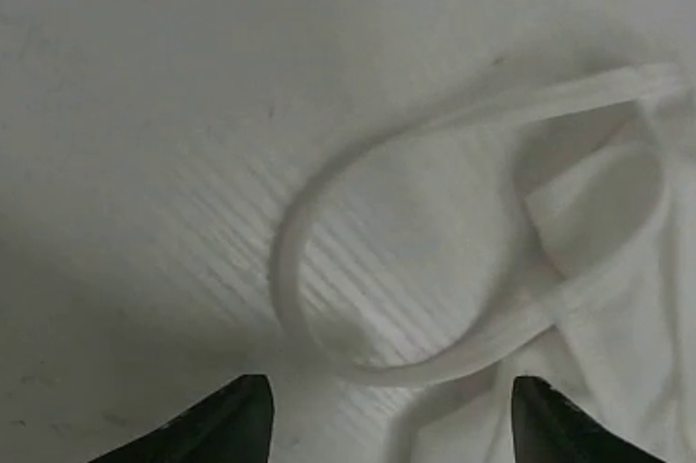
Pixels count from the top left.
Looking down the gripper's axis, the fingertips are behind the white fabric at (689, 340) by 3.5cm.
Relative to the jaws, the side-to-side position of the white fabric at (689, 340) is 8.0cm to the right.
